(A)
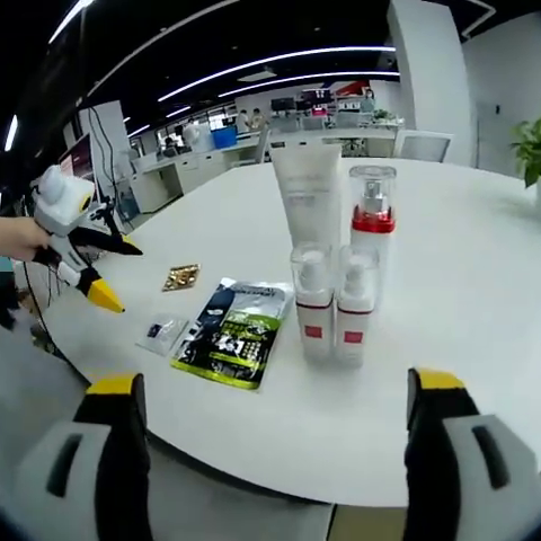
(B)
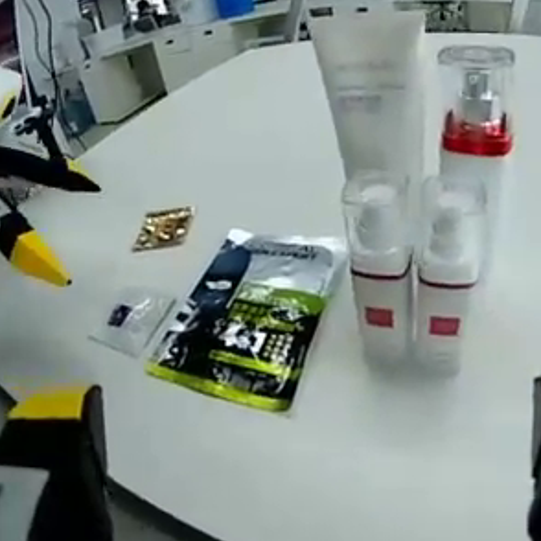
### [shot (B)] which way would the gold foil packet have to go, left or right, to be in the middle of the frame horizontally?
right

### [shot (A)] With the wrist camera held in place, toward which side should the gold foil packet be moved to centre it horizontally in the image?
right

